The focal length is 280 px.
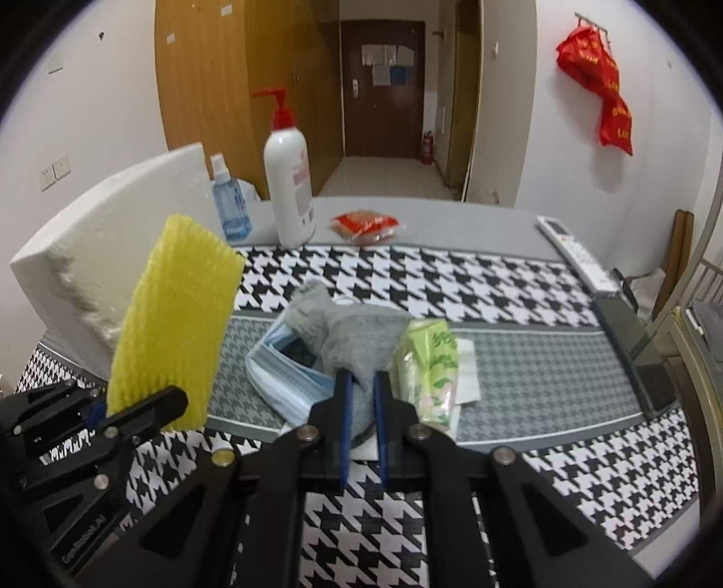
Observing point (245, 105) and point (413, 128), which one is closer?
point (245, 105)

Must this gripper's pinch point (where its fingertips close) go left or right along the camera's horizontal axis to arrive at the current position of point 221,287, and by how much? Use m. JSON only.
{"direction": "left", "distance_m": 0.073}

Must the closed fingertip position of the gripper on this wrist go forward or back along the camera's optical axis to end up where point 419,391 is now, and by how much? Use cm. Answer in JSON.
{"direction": "forward", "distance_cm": 2.5}

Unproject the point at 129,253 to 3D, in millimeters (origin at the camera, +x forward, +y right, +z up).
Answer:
(133, -155, 36)

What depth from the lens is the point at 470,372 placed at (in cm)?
19.0

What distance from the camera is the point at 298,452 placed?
0.225 feet

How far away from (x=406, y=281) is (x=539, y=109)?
3.829ft

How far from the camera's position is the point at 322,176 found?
2.462 meters

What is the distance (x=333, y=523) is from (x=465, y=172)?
2849mm

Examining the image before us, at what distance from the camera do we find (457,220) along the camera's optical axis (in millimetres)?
385

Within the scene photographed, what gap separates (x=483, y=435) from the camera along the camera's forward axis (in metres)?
0.165

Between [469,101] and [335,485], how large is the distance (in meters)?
2.802

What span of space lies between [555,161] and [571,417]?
1.265 metres

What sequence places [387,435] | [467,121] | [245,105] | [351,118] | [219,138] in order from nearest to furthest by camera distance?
[387,435], [245,105], [219,138], [467,121], [351,118]

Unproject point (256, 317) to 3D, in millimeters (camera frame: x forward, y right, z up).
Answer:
(252, -101, -10)

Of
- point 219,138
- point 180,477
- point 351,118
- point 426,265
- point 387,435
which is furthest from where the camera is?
point 351,118

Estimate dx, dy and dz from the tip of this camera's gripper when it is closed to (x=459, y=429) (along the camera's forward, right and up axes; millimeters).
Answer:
(41, 66, -48)

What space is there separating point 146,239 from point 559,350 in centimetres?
35.6

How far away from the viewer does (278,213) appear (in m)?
0.301

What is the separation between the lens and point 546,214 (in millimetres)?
1086

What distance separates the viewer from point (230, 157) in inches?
46.10

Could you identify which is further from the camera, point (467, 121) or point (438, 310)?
point (467, 121)

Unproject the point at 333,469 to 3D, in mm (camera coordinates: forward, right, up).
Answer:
(65, -8, -44)

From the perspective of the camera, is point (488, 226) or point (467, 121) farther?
point (467, 121)

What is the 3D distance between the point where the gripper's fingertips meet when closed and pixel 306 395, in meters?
0.057

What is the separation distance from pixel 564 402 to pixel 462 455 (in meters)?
0.175

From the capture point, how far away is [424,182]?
2.626 metres
